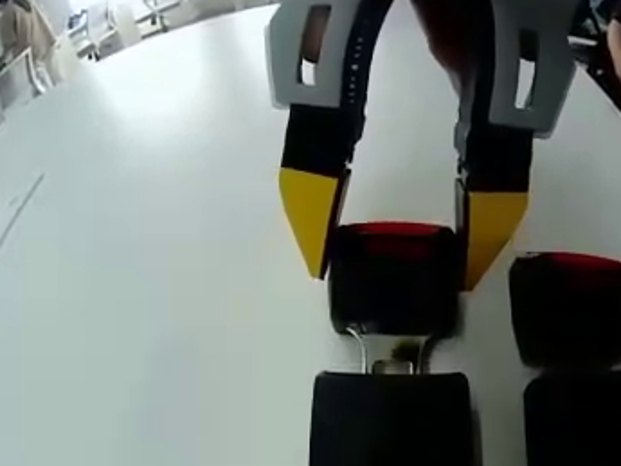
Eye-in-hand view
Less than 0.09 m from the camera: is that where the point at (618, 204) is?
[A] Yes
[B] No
B
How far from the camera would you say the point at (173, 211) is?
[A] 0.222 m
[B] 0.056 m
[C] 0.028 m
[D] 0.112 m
A
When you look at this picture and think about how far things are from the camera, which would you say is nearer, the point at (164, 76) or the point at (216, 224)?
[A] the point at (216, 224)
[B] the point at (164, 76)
A
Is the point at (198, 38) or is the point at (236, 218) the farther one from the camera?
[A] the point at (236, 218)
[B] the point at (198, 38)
B
